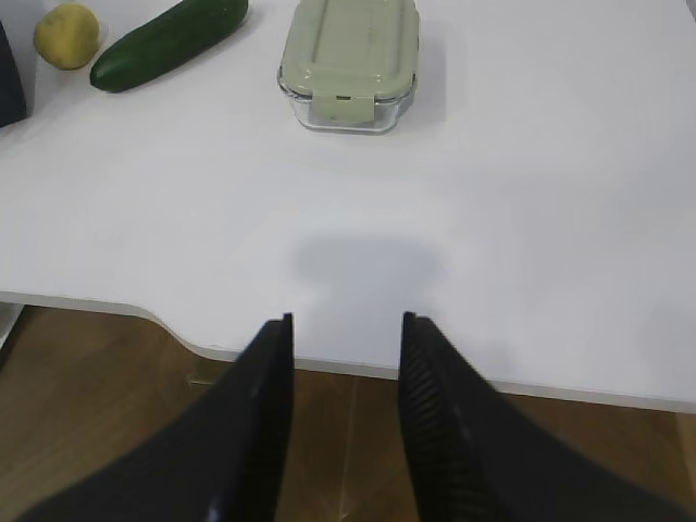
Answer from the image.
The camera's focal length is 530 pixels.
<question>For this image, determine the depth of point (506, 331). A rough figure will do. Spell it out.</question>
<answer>Thirty-four centimetres</answer>
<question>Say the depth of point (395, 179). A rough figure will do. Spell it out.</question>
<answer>Forty-two centimetres</answer>
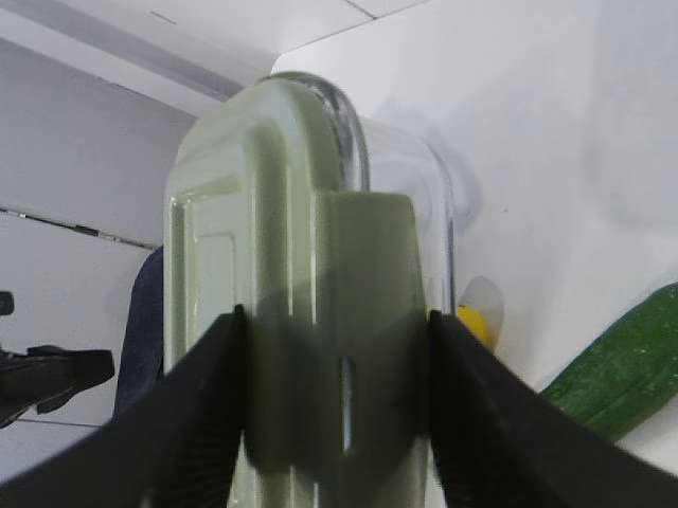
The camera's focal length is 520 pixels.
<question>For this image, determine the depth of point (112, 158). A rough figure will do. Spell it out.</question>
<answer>One hundred twenty-two centimetres</answer>
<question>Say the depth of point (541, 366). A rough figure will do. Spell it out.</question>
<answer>Thirty-three centimetres</answer>
